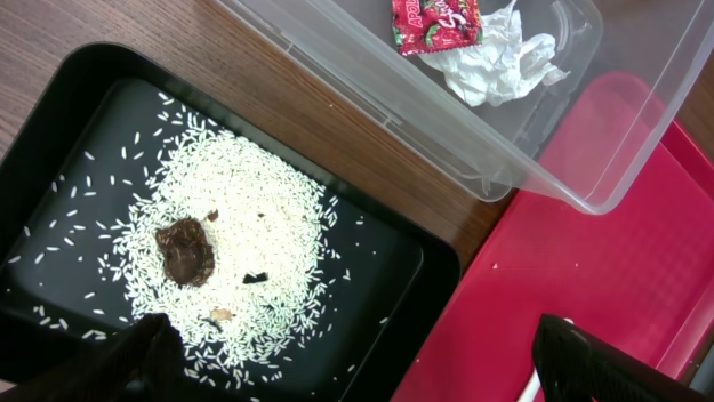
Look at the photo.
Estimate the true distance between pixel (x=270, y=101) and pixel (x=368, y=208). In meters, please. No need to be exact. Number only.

0.10

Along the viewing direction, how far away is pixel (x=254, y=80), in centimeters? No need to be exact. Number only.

25

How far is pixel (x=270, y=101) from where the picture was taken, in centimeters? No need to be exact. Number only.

25

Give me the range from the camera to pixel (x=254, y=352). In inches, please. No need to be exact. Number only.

11

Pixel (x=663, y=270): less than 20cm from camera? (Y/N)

N

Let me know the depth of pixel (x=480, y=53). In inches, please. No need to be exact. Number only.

10

